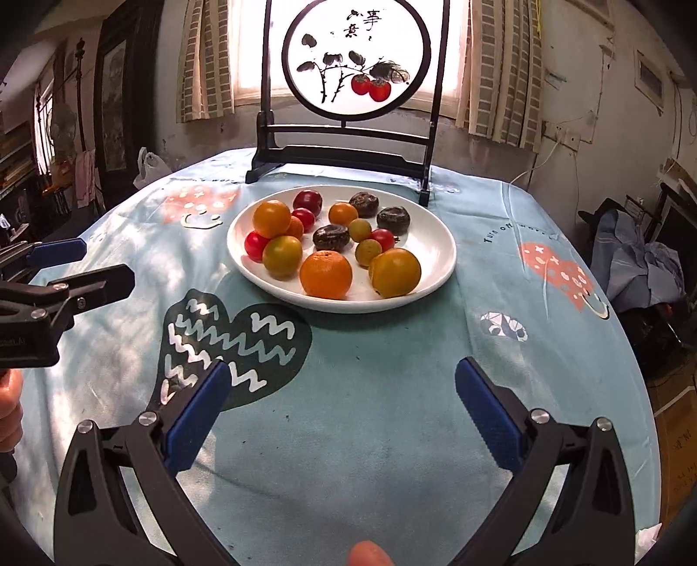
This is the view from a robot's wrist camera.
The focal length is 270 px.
nearer to lens (the white plate at pixel (440,244) / the surface at (482,223)): The white plate at pixel (440,244)
the round painted screen at pixel (355,61) camera depth: 36.4 cm
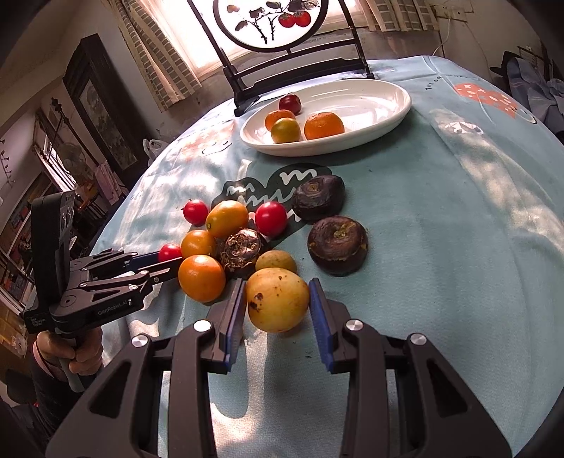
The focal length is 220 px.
nearer to lens (the speckled yellow fruit at pixel (277,299) / the surface at (185,74)): The speckled yellow fruit at pixel (277,299)
the surface at (386,219) camera depth: 15.0 cm
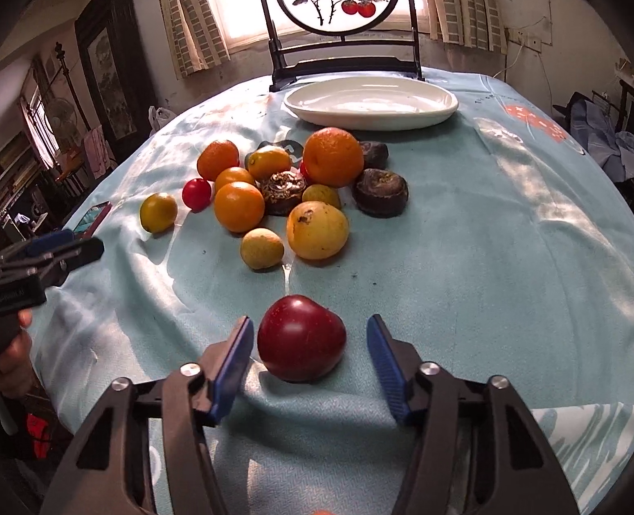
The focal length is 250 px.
nearer to lens (the surface at (313,76) / the surface at (241,382)): The surface at (241,382)
the red plum at pixel (301,338) camera depth: 9.6 cm
